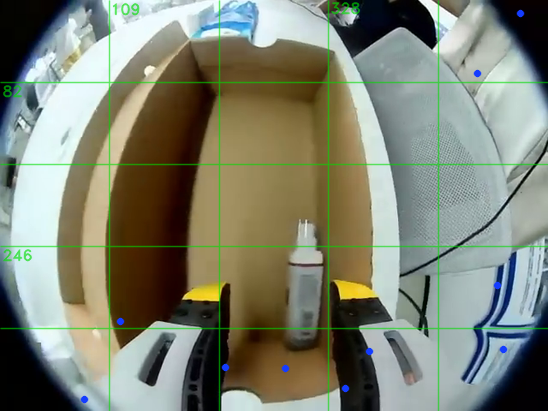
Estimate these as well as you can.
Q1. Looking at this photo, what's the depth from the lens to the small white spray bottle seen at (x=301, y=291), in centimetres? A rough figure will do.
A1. Roughly 13 cm from the viewpoint.

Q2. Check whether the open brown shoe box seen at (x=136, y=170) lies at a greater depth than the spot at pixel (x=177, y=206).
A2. nope

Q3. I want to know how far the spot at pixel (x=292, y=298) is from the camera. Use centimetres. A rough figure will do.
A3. 13 cm.

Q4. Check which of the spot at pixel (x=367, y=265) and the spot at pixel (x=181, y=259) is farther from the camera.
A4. The spot at pixel (x=181, y=259).

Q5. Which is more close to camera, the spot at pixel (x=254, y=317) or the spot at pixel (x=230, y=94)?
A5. The spot at pixel (x=254, y=317), I think.

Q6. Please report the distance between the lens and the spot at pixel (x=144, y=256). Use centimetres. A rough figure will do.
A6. Roughly 10 cm from the viewpoint.

